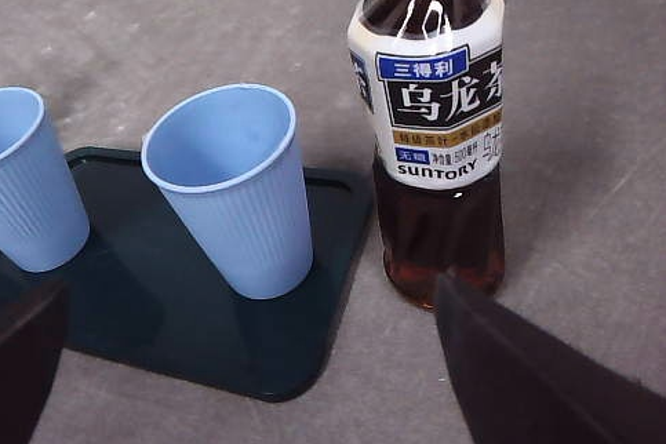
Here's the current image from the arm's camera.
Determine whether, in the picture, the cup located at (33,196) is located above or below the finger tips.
above
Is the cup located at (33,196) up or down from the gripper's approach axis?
down
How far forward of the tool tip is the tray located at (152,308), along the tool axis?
21.5 centimetres
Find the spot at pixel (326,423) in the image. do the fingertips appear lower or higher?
higher
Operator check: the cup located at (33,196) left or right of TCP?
left
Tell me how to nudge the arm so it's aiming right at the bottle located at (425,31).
6.3 centimetres right, 3.0 centimetres up
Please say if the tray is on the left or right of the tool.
left
